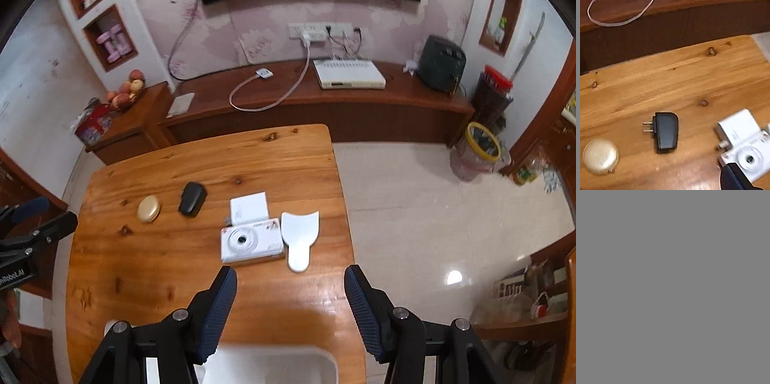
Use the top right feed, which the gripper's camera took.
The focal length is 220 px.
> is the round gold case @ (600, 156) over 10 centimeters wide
no
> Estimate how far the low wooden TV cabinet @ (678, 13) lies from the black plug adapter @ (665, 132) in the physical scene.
I get 77.3 centimeters.
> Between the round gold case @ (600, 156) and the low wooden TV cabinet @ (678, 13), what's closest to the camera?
Pretty sure it's the round gold case.
